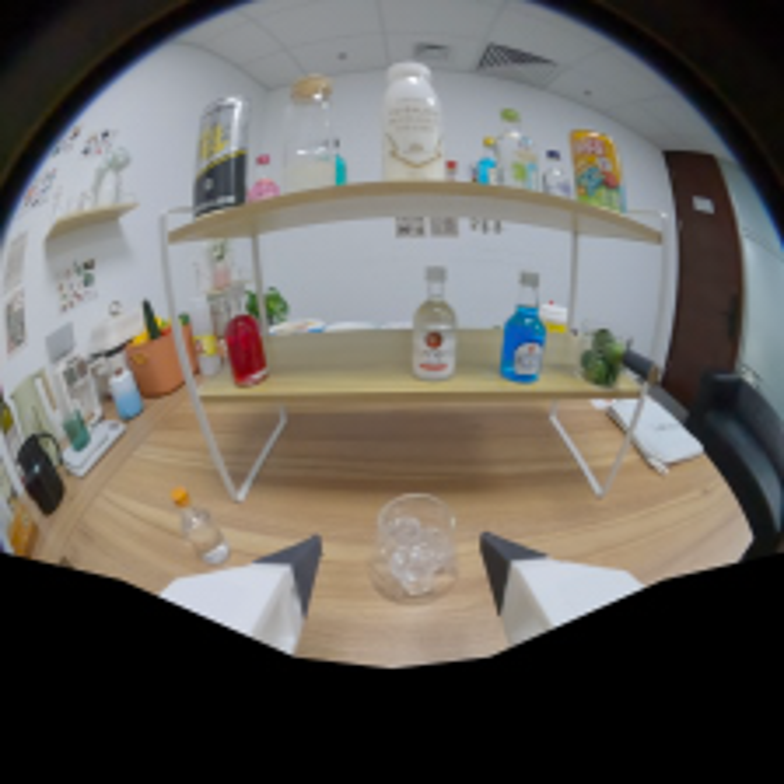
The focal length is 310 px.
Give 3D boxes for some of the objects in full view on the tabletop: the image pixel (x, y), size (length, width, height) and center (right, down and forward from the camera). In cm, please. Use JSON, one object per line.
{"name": "small bottle with orange cap", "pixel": [197, 526], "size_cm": [4.0, 2.1, 9.8], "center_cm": [-19.2, 14.2, 24.0]}

